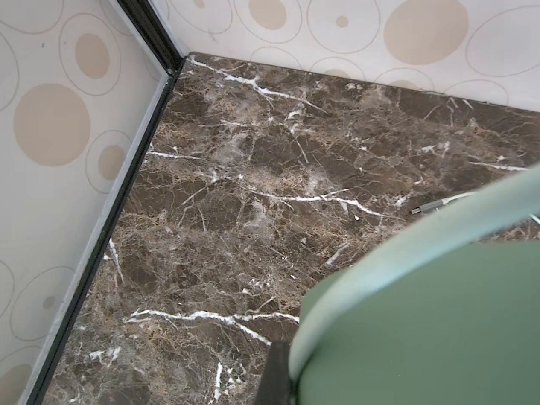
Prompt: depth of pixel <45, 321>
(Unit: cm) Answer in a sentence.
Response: The depth of pixel <45, 321> is 47.2 centimetres.

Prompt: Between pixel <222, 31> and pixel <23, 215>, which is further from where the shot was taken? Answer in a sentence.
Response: From the camera's viewpoint, the farther of pixel <23, 215> and pixel <222, 31> is pixel <222, 31>.

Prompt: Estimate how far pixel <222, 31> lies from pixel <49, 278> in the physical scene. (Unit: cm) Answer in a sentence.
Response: The segment joining pixel <49, 278> and pixel <222, 31> has a length of 44.9 centimetres.

